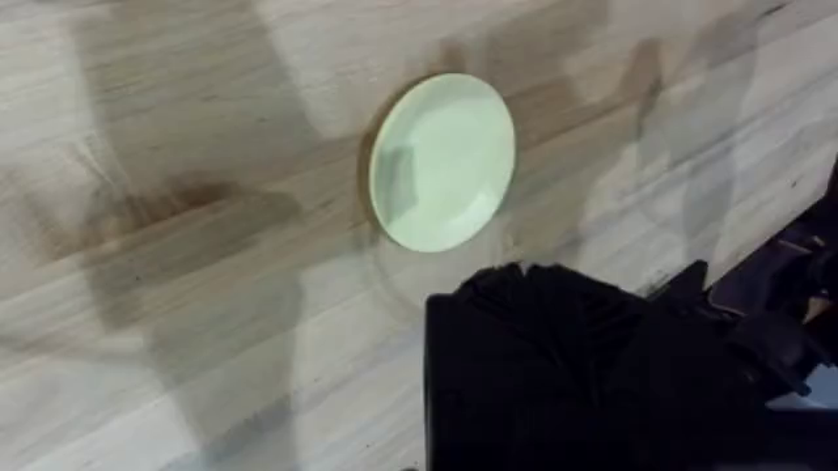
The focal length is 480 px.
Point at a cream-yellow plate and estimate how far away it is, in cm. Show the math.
Location: (443, 151)
Endpoints: (401, 244), (482, 81)
Span in the image = sqrt((482 - 401)**2 + (244 - 81)**2) = 182 px
Actual span ~ 11.6 cm
Depth = focal length * actual span / span in the image = 480 * 11.6 / 182 = 30.6 cm
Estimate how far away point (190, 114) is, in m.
0.22
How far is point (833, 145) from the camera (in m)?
0.74
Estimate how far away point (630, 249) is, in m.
0.49
